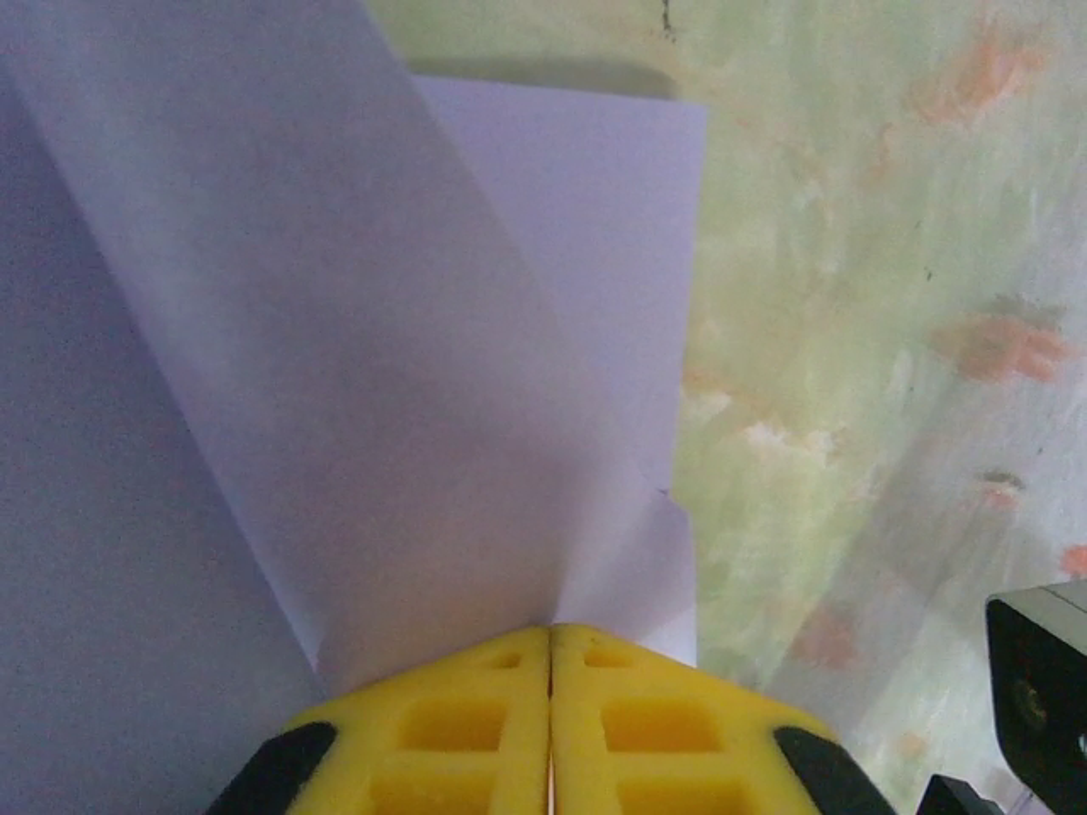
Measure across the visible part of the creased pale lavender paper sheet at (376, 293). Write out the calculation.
Real span: about 3.5 cm
Edge pixels: (176, 396), (502, 229)
Apparent span = sqrt((502 - 176)^2 + (396 - 229)^2) = 366 px
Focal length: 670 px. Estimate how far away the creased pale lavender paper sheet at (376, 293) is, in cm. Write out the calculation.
Depth = focal length * real span / apparent span = 670 * 3.5 / 366 = 6.4 cm
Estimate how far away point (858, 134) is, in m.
0.120
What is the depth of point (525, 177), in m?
0.072
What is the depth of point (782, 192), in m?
0.108
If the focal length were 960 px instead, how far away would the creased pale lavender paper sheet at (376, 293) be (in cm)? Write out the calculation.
Depth = focal length * real span / apparent span = 960 * 3.5 / 366 = 9.2 cm
